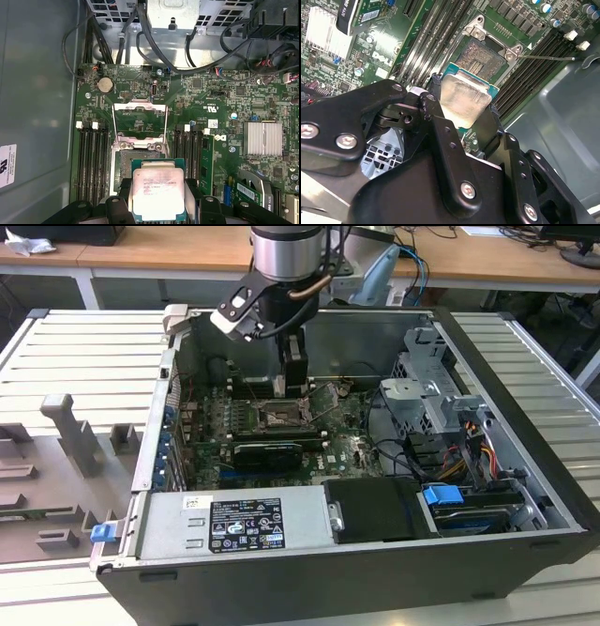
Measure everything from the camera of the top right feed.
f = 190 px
the expansion card at pixel (371, 14) distance to camera	0.15 m
pixel (586, 151)–the expansion card at pixel (371, 14) distance	0.22 m
pixel (408, 63)–pixel (481, 43) distance	0.09 m
pixel (368, 64) camera range	0.23 m
pixel (481, 43) depth from viewpoint	0.21 m
distance from camera to pixel (591, 41)	0.21 m
depth excess of pixel (408, 63) over pixel (586, 151)	0.06 m
